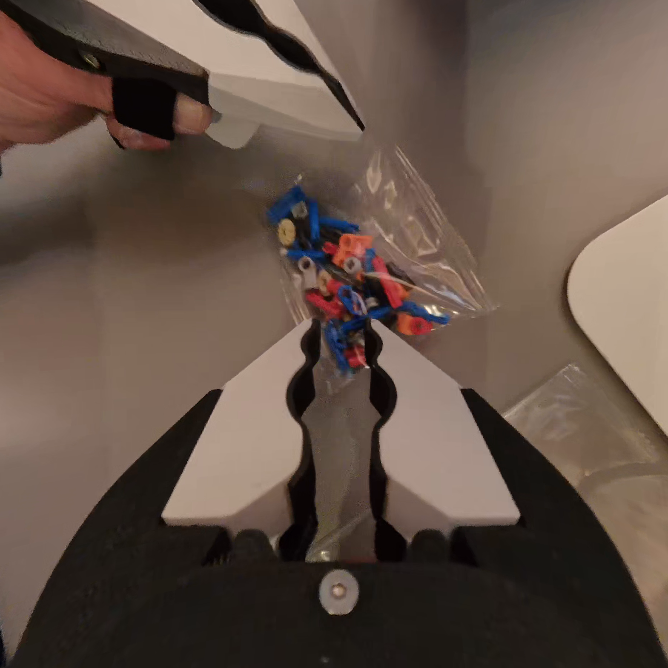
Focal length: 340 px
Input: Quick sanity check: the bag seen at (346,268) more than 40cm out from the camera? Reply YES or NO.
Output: NO
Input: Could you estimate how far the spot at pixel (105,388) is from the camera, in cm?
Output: 21cm
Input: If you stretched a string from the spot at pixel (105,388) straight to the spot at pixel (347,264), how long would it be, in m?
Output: 0.16m
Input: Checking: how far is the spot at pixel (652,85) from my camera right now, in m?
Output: 0.16m
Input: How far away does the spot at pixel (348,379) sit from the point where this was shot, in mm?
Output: 169mm
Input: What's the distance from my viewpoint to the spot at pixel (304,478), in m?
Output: 0.07m
